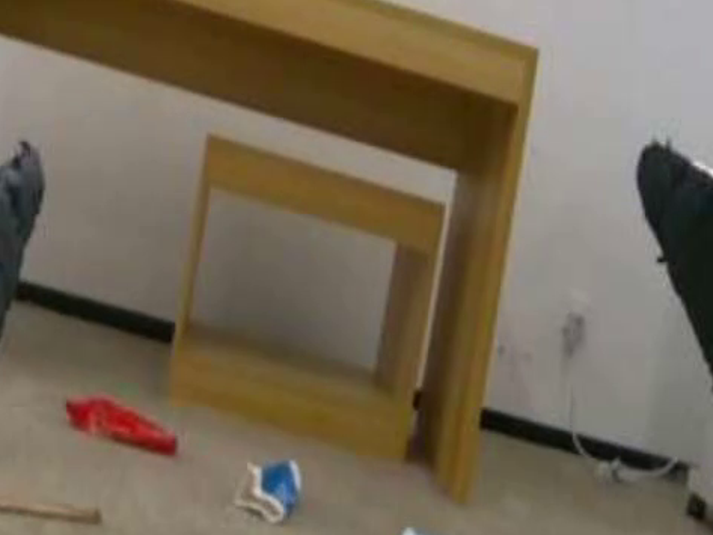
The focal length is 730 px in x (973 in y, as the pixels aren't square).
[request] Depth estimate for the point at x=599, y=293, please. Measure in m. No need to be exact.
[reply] 2.4 m
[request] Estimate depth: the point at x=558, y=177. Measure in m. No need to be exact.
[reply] 2.3 m
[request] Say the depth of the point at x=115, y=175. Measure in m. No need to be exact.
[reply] 2.1 m
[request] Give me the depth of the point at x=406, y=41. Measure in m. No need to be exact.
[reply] 1.6 m
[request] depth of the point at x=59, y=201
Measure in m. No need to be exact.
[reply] 2.0 m
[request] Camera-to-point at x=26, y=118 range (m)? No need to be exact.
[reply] 2.0 m
